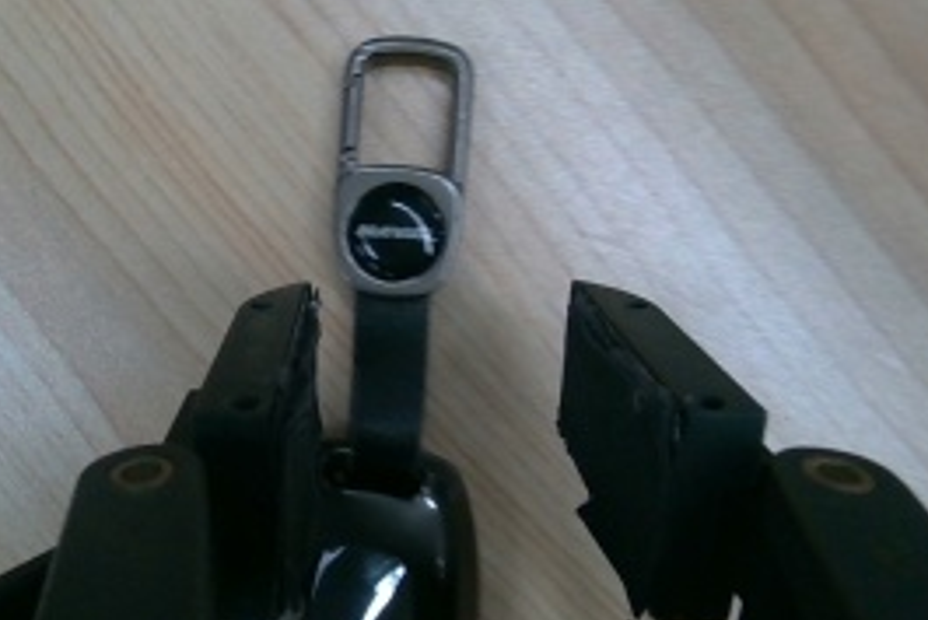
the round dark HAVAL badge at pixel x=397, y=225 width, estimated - 1.5 centimetres
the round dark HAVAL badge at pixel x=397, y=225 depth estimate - 12.1 centimetres
